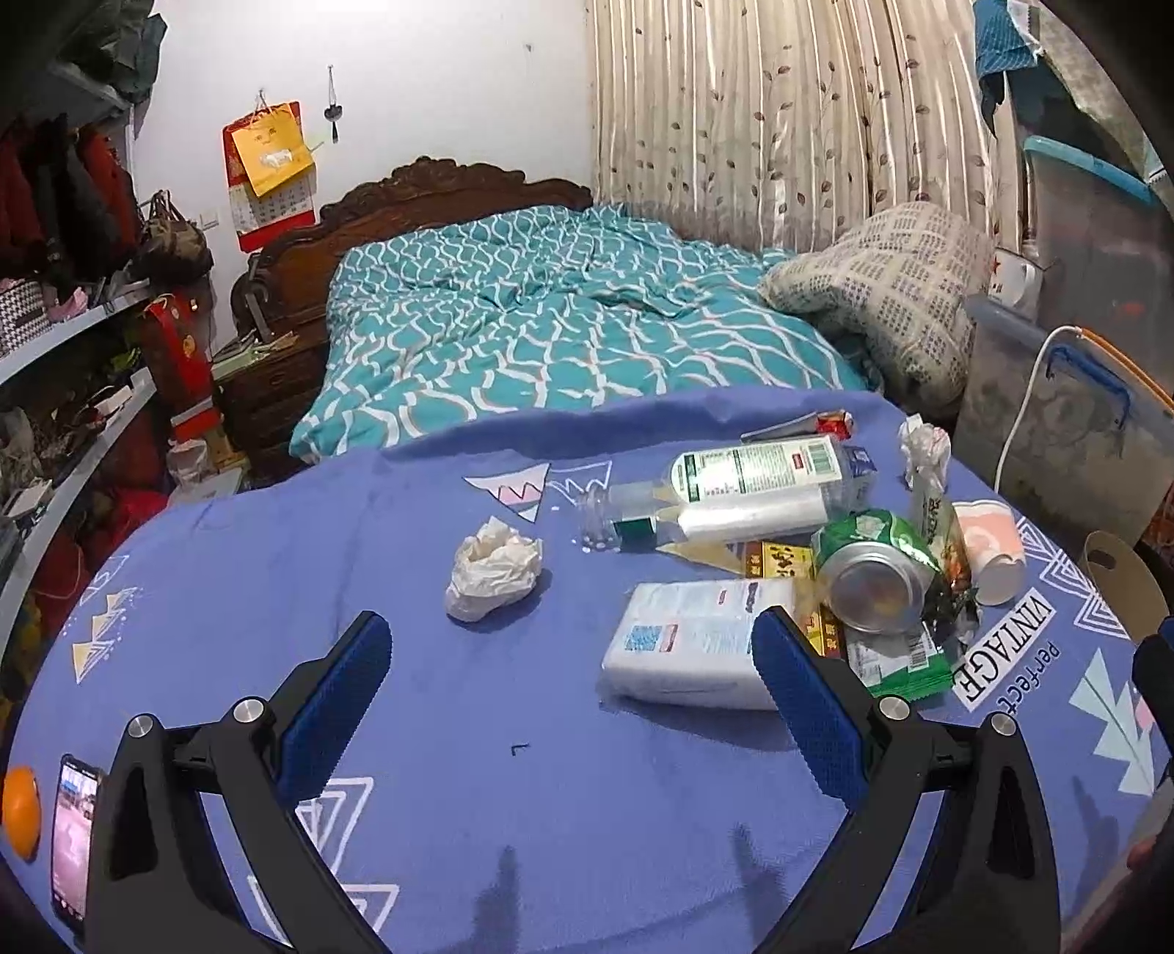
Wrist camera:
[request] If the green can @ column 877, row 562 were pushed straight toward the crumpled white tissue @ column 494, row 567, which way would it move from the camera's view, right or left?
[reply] left
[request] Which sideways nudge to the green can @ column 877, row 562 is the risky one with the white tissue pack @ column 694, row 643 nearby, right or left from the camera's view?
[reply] left
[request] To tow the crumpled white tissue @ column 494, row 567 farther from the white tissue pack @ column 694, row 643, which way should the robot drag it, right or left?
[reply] left
